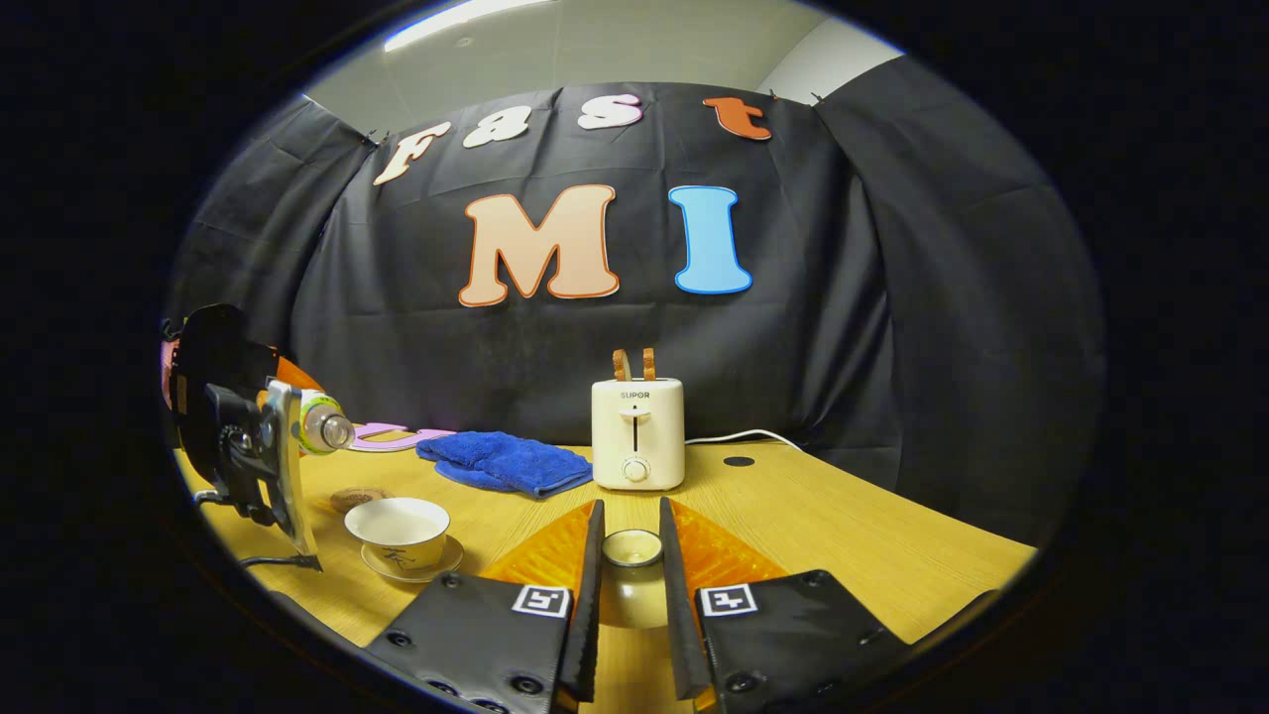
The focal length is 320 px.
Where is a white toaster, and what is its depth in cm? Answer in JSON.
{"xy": [636, 408], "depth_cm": 42.2}
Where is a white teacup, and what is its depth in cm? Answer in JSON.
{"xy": [399, 527], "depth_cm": 17.4}
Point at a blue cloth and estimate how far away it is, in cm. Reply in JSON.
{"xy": [487, 459], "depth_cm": 48.3}
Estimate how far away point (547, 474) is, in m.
0.445
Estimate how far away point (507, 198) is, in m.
0.685
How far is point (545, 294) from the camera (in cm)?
70.7
